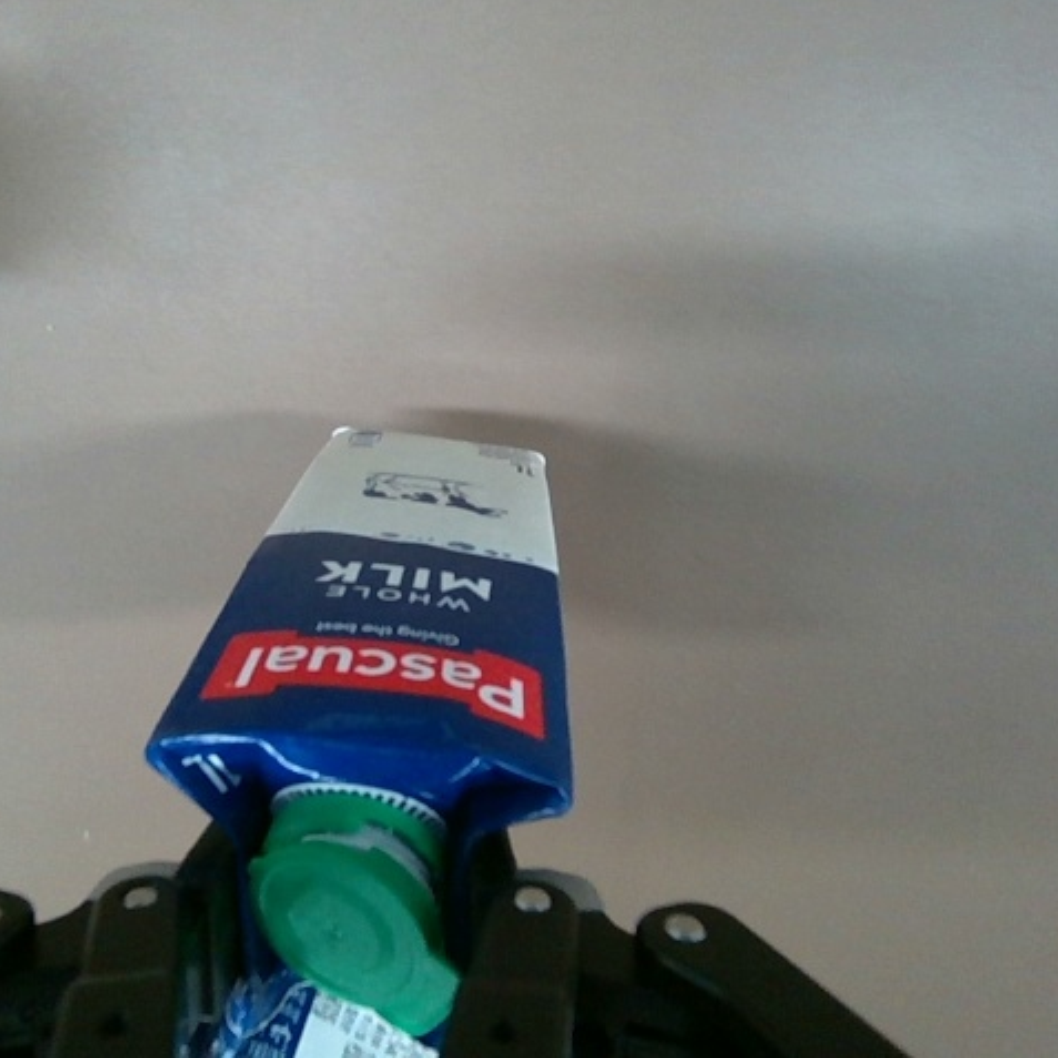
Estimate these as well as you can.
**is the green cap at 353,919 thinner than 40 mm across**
Yes

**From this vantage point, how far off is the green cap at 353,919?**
It's 0.124 m away.

